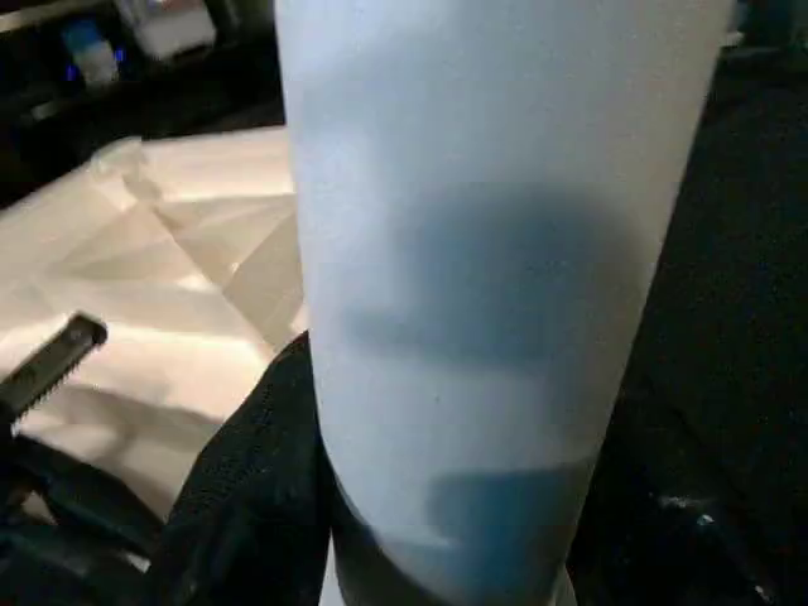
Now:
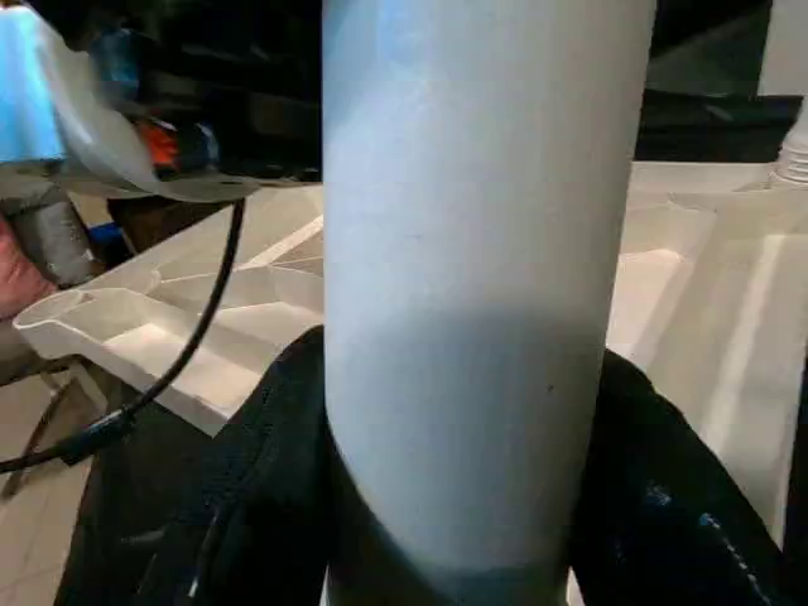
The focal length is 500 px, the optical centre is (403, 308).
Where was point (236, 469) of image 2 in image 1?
on the gripper
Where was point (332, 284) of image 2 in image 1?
moved
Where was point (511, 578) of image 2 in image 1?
on the gripper
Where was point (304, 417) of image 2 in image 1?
on the gripper
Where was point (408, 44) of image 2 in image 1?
out of view
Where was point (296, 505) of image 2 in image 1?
on the gripper
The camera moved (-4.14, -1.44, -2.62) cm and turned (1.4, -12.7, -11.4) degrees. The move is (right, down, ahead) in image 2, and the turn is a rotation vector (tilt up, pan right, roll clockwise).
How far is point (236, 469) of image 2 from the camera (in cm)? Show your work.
Match in image 1: it moves with the camera, so can't triangulate
Depth ≈ 6.4 cm
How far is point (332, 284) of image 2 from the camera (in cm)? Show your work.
Match in image 1: it moved, so can't triangulate
Depth ≈ 7.1 cm
